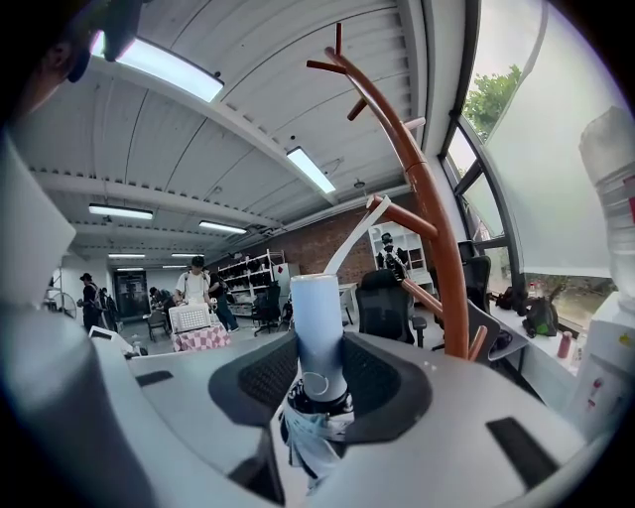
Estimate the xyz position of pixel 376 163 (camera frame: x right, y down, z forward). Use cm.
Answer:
(104.6, -178.2, 242.2)

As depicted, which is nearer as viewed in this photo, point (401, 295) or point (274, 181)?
point (401, 295)

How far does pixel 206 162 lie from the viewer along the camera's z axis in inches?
63.94

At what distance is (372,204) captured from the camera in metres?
0.140

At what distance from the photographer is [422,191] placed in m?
0.156

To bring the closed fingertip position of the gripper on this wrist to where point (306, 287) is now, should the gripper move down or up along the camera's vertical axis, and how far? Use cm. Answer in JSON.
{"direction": "up", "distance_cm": 3.3}

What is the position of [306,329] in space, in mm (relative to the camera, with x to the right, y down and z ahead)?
(-10, 51, 101)

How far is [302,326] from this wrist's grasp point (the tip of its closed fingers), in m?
0.008

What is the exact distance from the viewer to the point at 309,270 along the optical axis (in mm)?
4176

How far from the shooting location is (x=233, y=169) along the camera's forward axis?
76.52 inches

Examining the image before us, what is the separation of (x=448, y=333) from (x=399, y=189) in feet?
11.285

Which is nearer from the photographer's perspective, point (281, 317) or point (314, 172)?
point (314, 172)

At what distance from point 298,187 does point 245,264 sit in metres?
3.001

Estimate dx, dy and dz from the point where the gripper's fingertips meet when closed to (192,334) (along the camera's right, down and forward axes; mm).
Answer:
(-1266, 710, 1024)

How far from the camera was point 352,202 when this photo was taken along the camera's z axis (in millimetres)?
3278

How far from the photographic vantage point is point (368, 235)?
3.424 meters

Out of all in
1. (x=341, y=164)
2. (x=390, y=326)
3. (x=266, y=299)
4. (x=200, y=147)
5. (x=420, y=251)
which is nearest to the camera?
(x=390, y=326)

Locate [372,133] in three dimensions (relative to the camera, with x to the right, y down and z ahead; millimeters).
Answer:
(746, -1794, 1711)

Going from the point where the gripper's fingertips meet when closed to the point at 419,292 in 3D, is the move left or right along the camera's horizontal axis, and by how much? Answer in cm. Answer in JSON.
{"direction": "right", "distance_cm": 15.8}

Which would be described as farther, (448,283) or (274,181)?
(274,181)

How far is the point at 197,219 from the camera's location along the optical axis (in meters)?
3.027

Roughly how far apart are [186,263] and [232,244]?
201.7 centimetres

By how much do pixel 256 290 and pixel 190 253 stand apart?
9.392ft

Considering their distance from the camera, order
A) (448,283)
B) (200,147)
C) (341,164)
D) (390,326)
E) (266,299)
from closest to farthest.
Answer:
(448,283), (390,326), (200,147), (341,164), (266,299)

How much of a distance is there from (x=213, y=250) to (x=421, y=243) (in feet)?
20.821

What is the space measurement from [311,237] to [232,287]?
337.1 centimetres

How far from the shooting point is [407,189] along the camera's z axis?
2.792 metres
